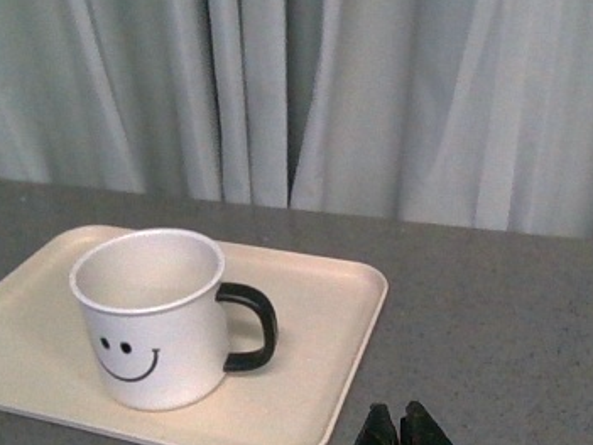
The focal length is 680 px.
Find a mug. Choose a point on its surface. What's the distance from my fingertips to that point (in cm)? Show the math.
Where the fingertips would meet: at (396, 423), depth ≈ 10.0 cm
Mug: at (149, 288), depth ≈ 46.4 cm
Ahead = object depth - fingertip depth = 46.4 - 10.0 = 36.4 cm
Right of the fingertips ≈ -14.2 cm
Down from the fingertips ≈ -1.1 cm
Total distance = √(ahead² + right² + down²) = √(36.4² + (-14.2)² + (-1.1)²) = 39.1 cm
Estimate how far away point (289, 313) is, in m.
0.53
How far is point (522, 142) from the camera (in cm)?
58.5
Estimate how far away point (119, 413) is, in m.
0.43
